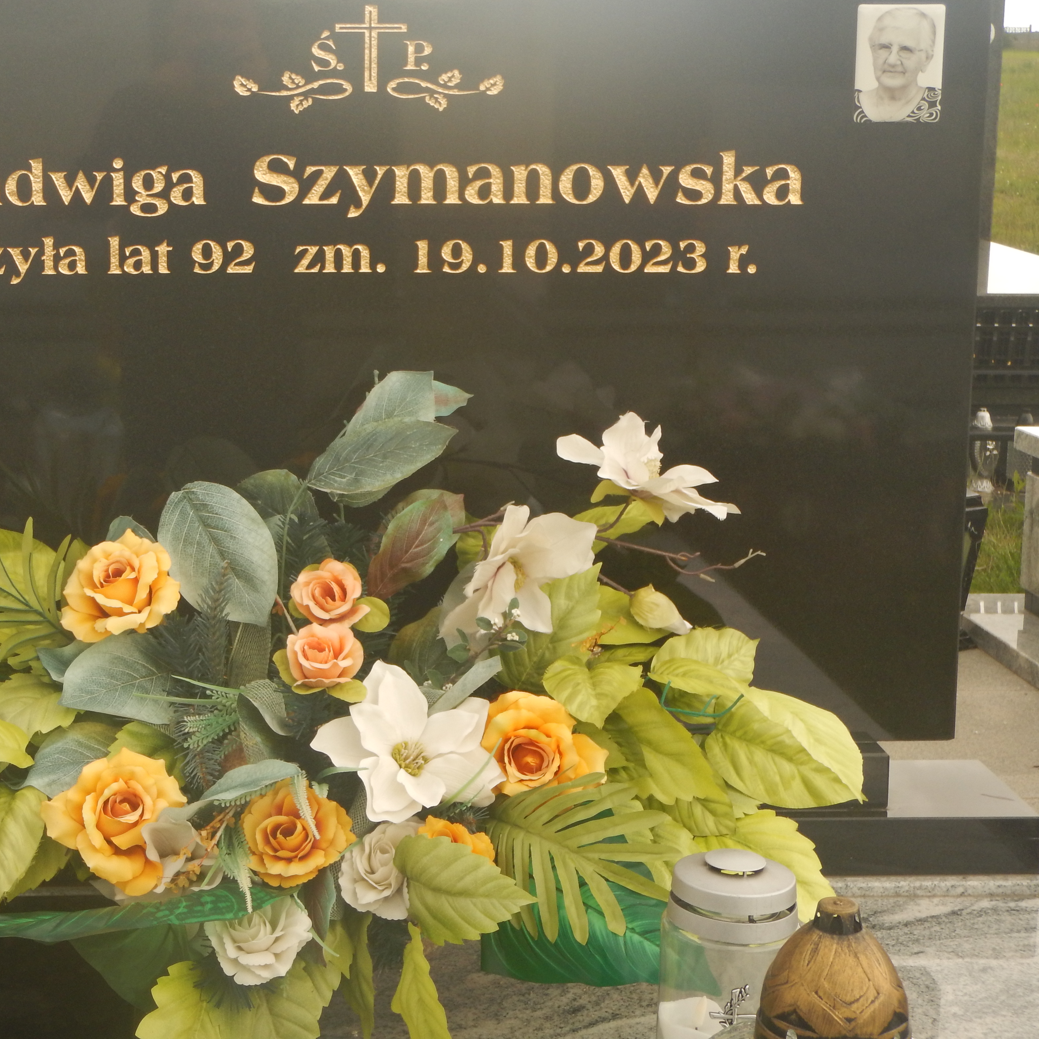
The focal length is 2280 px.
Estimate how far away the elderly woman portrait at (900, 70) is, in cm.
225.8
